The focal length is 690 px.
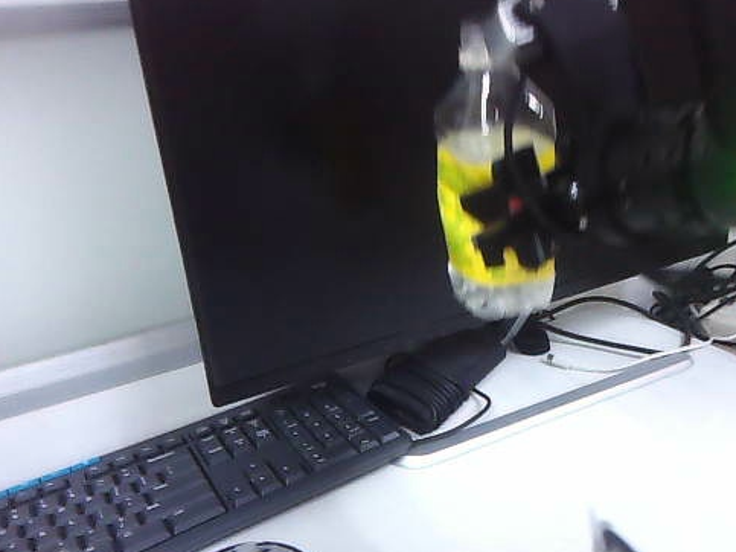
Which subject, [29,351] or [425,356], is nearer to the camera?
[29,351]

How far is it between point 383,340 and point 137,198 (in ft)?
0.718

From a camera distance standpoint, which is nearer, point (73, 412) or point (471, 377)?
point (73, 412)

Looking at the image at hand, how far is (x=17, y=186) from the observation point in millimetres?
499

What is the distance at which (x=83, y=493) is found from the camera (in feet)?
1.690

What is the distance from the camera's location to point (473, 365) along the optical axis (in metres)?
0.629

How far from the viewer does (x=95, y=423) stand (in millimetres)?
558

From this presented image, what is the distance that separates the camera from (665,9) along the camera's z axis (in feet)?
1.841

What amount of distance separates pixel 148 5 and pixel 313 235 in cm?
17.4

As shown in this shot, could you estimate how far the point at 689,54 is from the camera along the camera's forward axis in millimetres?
589

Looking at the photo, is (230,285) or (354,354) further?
(354,354)

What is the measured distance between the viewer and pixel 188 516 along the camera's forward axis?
480mm

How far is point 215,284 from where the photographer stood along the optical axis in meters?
0.467

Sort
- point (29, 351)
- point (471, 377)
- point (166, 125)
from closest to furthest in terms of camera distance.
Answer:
point (166, 125) → point (29, 351) → point (471, 377)

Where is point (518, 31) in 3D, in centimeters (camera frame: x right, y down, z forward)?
(7.0, -11.3, 32.0)

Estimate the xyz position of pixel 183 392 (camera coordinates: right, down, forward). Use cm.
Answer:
(-15.4, 9.8, 58.7)

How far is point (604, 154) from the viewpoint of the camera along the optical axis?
0.310 metres

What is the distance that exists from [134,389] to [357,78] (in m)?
0.306

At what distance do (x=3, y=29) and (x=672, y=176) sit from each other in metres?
0.425

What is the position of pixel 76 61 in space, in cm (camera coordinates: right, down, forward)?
(-20.2, -14.9, 49.4)

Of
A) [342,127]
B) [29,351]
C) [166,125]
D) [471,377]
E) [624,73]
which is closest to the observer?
[624,73]

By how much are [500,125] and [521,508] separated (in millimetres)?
284

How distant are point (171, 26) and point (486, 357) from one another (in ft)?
1.297
